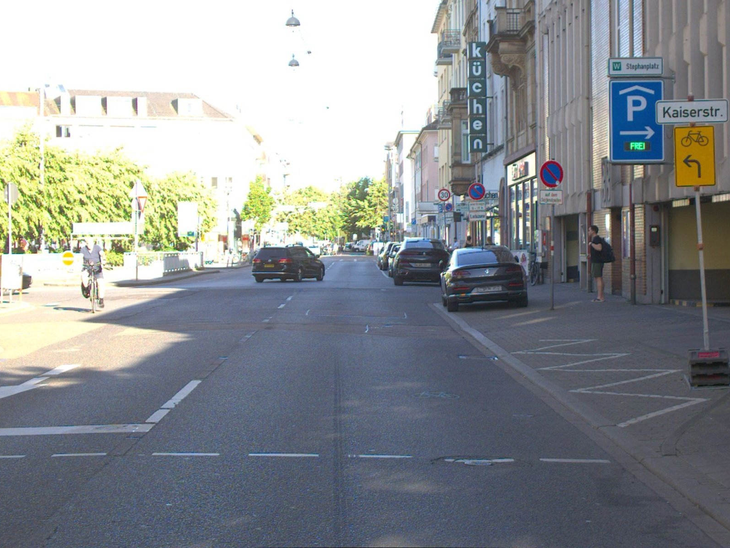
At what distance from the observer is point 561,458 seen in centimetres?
1149

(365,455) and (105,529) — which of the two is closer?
(105,529)

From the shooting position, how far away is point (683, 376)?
16.9 meters

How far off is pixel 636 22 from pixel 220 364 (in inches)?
767

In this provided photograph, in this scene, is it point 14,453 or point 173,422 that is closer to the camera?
point 14,453

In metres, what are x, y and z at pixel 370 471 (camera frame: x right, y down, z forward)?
(0.04, 1.34, 10.63)

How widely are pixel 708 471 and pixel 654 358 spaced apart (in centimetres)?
916

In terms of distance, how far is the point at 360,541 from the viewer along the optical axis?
8.19 metres

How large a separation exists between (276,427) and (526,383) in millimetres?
5482

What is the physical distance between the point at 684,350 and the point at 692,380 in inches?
154

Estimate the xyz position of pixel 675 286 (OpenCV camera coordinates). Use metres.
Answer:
(6.63, 0.26, 33.35)

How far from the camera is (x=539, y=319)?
29.9 meters

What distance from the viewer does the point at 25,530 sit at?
8485mm

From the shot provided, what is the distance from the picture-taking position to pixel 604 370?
18946 millimetres

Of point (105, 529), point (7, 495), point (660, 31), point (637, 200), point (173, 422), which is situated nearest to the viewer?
point (105, 529)

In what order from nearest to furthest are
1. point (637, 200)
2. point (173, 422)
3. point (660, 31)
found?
point (173, 422), point (660, 31), point (637, 200)

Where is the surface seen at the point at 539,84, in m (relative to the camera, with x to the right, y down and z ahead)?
(6.13, -6.60, 54.91)

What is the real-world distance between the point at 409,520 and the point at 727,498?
2.23m

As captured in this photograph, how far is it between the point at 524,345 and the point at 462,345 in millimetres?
1048

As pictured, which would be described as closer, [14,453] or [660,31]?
[14,453]

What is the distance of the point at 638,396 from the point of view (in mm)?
15694

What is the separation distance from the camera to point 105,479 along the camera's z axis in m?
10.2

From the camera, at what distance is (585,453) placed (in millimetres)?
11887
